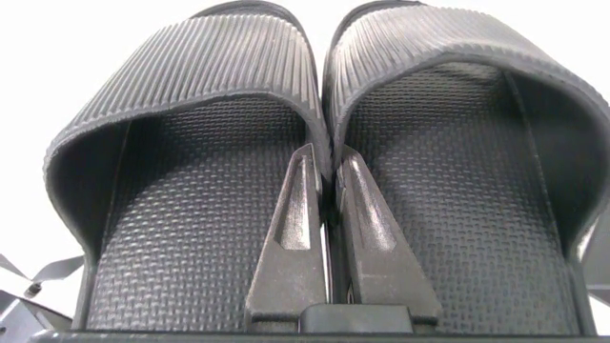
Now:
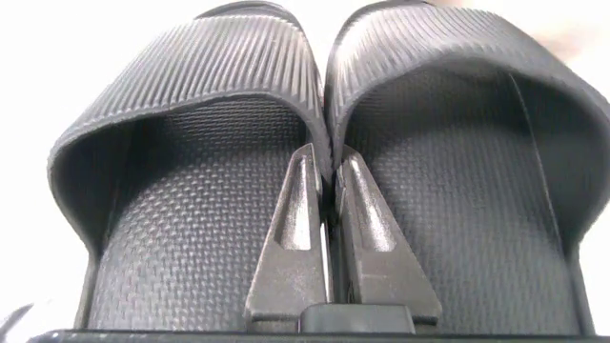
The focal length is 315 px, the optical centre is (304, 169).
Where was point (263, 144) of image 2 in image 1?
moved
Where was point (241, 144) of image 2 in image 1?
moved
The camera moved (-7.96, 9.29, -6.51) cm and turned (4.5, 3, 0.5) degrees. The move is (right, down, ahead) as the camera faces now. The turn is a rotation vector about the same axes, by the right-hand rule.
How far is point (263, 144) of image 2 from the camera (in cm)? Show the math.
Match in image 1: it moved, so can't triangulate
Depth ≈ 13.1 cm
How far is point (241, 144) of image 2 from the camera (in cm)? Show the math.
Match in image 1: it moved, so can't triangulate
Depth ≈ 13.0 cm
